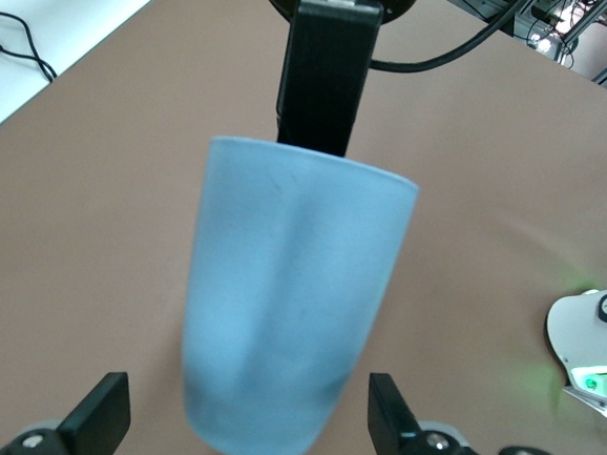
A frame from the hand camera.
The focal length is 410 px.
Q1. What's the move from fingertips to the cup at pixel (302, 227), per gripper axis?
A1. The fingertips need to go 20 mm to the right, 69 mm up and 17 mm back.

